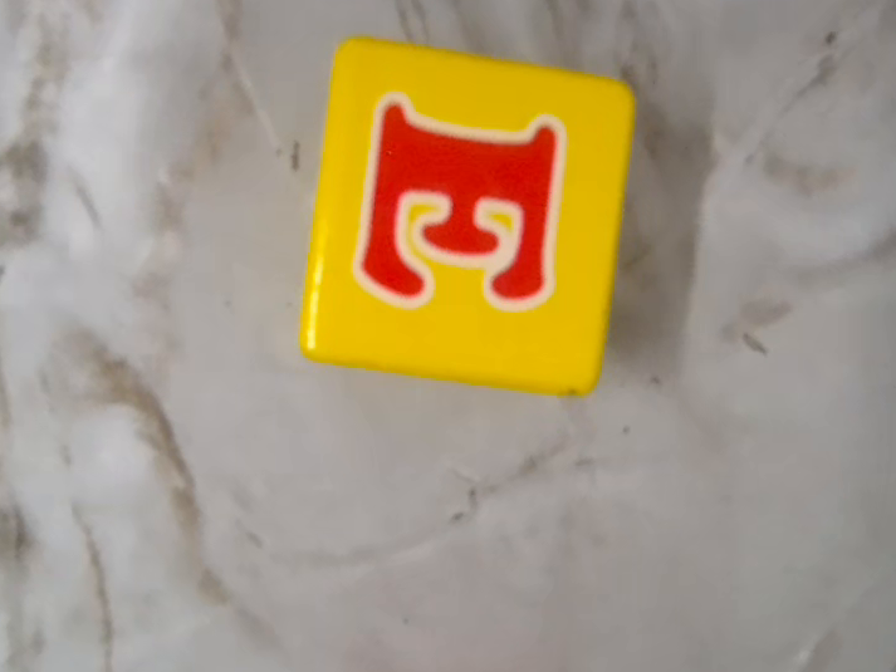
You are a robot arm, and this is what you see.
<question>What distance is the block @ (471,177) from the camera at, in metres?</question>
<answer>~0.08 metres</answer>
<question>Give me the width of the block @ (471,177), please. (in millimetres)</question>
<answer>~28 millimetres</answer>
